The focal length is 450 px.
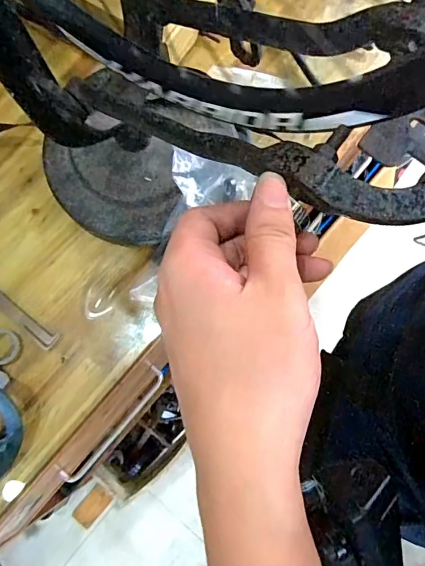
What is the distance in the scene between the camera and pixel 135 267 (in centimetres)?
58.6

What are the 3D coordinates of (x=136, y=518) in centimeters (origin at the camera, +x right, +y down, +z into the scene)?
(-22.7, 70.2, 133.1)

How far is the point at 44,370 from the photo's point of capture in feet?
1.86

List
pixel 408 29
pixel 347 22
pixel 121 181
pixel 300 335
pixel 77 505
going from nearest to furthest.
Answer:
1. pixel 300 335
2. pixel 408 29
3. pixel 347 22
4. pixel 121 181
5. pixel 77 505

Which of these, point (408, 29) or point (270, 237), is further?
point (408, 29)

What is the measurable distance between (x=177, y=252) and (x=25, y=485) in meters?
0.51

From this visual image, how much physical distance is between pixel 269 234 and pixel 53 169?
0.48m

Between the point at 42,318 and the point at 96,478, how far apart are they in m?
0.68

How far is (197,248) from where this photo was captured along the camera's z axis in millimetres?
191

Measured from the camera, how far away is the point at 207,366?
168 mm

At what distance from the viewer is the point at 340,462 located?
244mm

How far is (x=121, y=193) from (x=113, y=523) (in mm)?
1142

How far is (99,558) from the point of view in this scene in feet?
4.27

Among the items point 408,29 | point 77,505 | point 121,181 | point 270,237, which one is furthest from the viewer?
point 77,505

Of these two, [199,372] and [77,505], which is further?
[77,505]

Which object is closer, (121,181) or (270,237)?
(270,237)

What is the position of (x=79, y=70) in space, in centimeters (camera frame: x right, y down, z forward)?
(-10.7, -17.3, 36.9)

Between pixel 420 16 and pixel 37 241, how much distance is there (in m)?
0.51

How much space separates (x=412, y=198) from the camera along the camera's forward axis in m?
0.21

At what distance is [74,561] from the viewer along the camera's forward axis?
1.30 metres

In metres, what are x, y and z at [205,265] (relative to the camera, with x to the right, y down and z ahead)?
(-0.003, -0.007, 0.182)

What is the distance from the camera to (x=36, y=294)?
587mm

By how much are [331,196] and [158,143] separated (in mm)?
380
